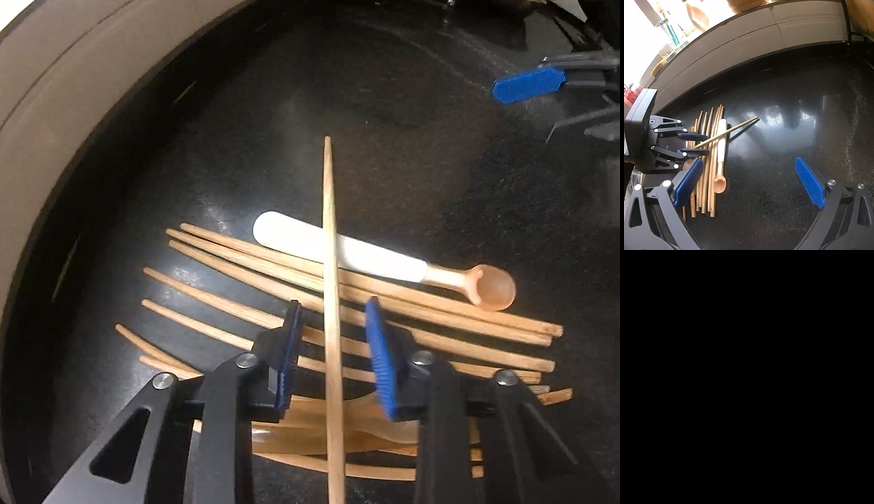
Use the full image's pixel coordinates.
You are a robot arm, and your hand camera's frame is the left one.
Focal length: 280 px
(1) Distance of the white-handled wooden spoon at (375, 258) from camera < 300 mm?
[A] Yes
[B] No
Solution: [A] Yes
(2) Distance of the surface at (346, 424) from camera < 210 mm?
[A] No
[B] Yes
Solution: [B] Yes
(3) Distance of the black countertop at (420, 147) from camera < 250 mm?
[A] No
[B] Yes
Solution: [B] Yes
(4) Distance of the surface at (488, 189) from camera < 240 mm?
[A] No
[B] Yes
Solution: [B] Yes
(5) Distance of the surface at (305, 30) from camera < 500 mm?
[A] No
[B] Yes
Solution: [B] Yes
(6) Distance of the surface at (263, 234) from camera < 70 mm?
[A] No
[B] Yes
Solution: [A] No
